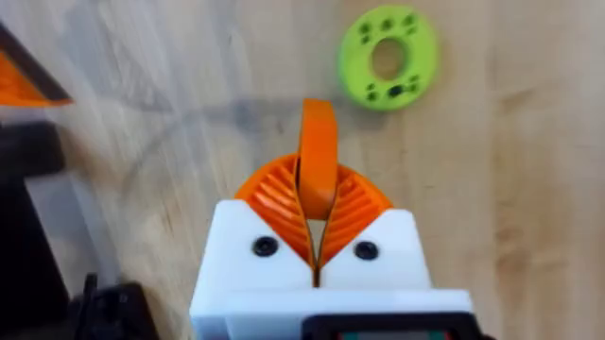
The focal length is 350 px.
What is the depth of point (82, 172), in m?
0.322
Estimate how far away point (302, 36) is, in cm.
31.2
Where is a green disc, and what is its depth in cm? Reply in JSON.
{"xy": [395, 23], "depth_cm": 29.9}
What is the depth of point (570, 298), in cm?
42.4
